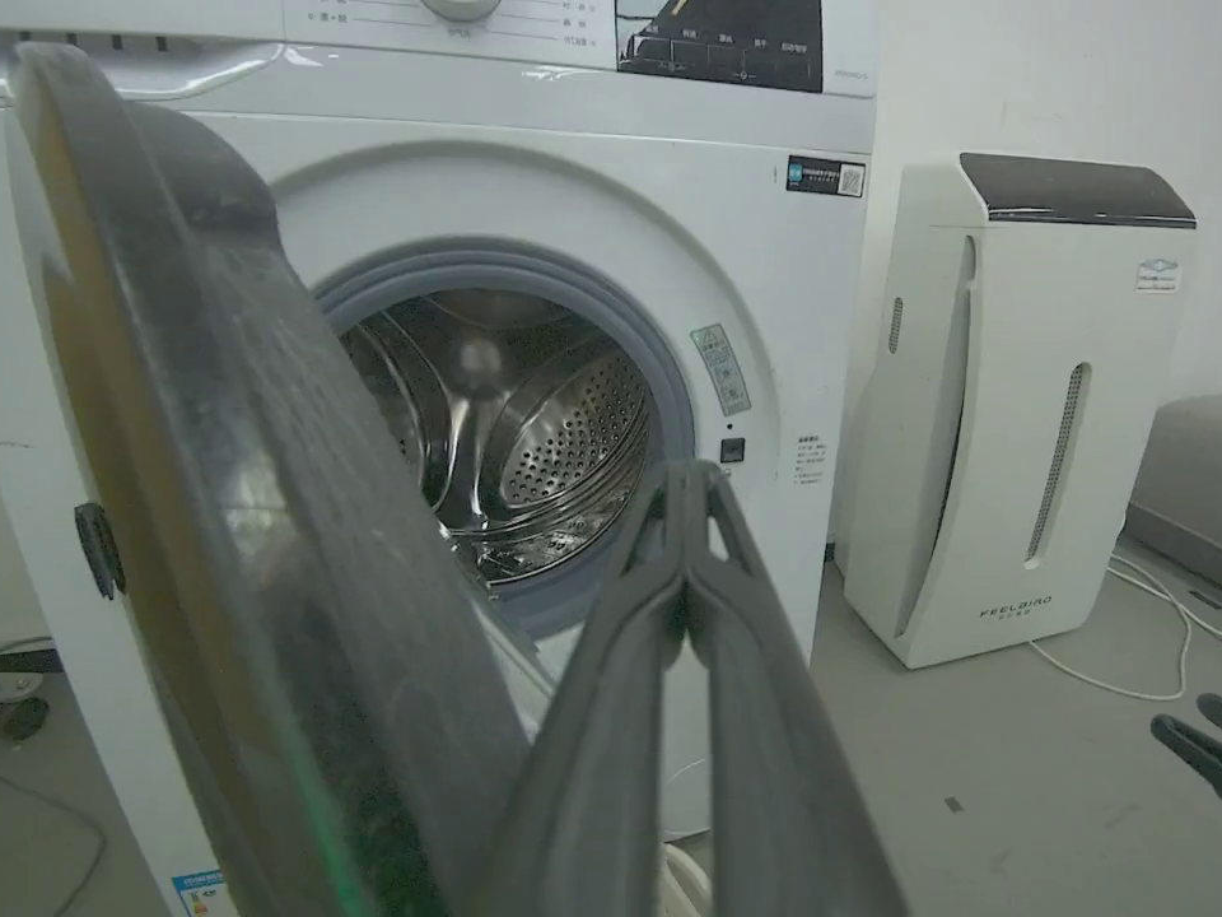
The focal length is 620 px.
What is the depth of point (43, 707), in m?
0.822
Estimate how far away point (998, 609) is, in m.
0.976
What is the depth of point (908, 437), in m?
0.888
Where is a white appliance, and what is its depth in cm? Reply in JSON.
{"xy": [1041, 243], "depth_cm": 72.5}
